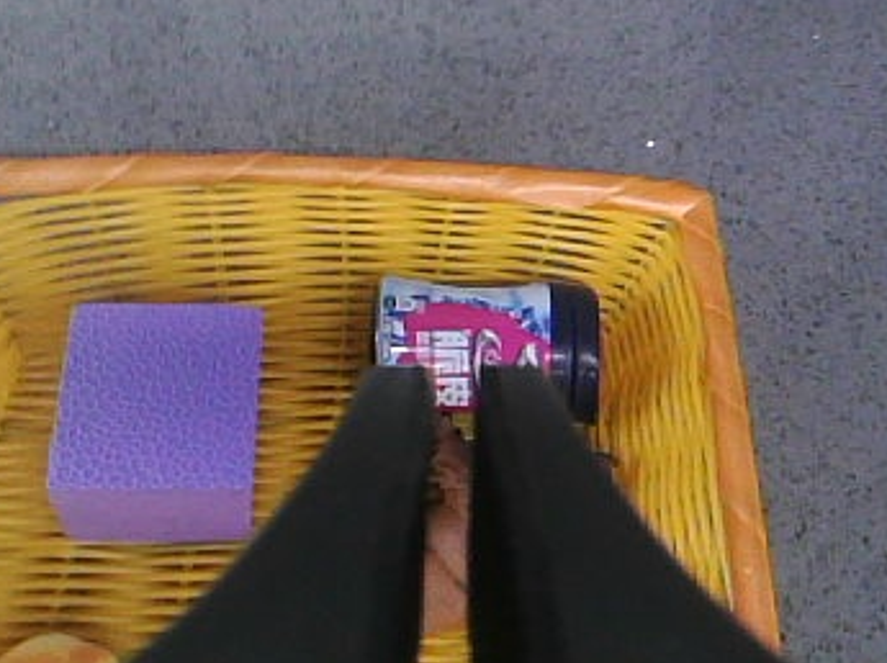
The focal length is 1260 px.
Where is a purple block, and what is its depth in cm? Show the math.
Location: (160, 384)
Endpoints: (147, 540), (161, 304)
Size in the image = sqrt((161 - 147)**2 + (540 - 304)**2) = 236 px
True size ~ 7.7 cm
Distance from the camera = focal length * true size / size in the image = 1260 * 7.7 / 236 = 41.1 cm
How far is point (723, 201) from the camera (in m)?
0.530
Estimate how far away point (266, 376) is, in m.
0.462
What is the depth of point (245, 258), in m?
0.460
